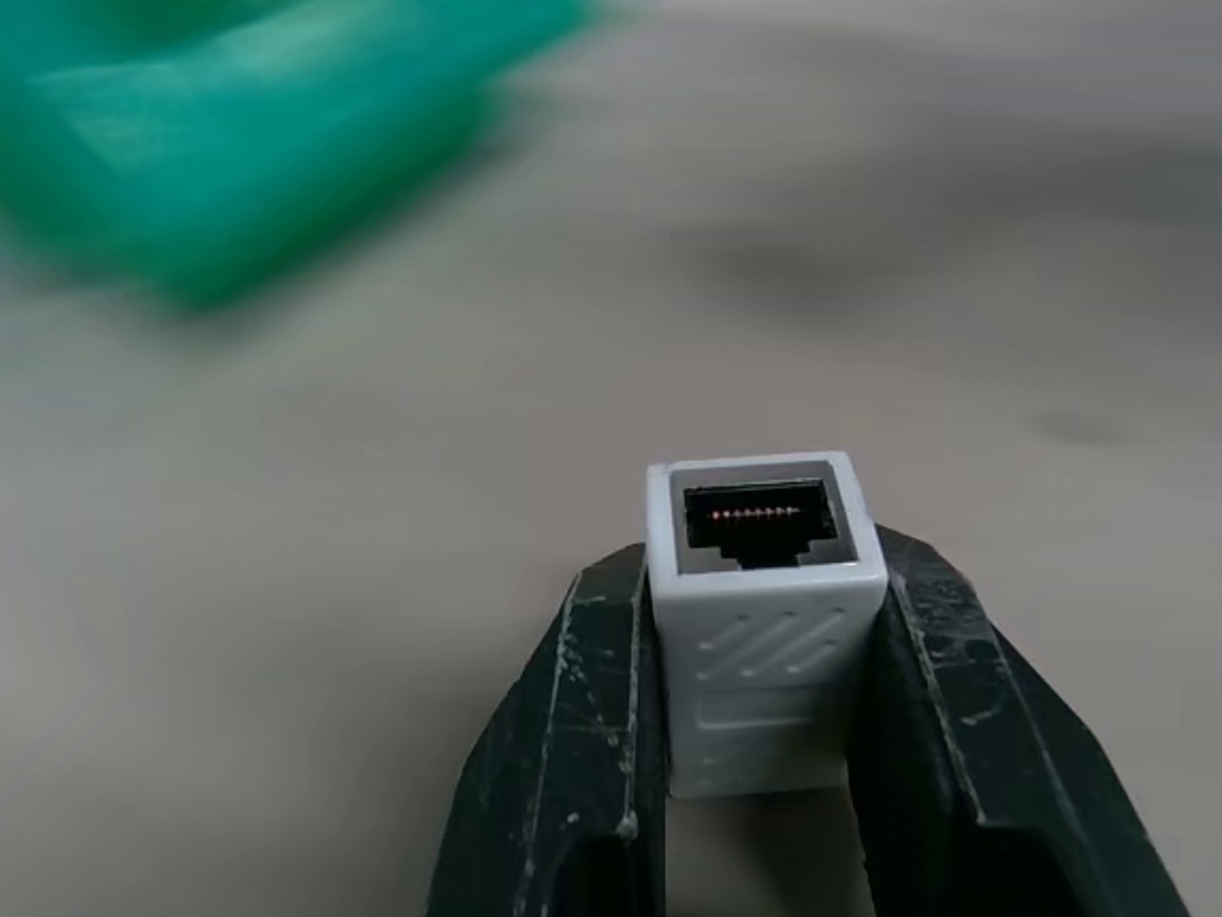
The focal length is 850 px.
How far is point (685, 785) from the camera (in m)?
0.089
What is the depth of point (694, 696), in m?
0.078
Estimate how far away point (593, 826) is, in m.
0.058
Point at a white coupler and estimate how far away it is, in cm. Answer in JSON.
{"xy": [762, 621], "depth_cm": 7.3}
